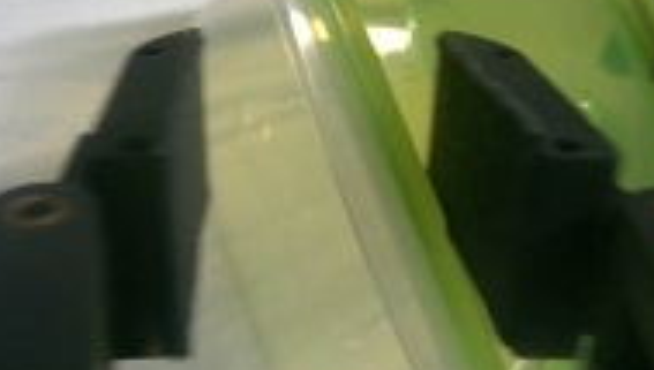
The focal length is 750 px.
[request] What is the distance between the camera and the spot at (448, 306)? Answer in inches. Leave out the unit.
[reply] 3.8
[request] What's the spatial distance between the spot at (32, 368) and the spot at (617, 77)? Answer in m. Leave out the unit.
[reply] 0.179
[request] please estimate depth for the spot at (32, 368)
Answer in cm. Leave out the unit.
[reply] 5.7
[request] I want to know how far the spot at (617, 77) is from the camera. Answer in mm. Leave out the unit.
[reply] 201
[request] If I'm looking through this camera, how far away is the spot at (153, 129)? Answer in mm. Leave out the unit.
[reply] 83
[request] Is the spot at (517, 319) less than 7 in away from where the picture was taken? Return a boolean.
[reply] True
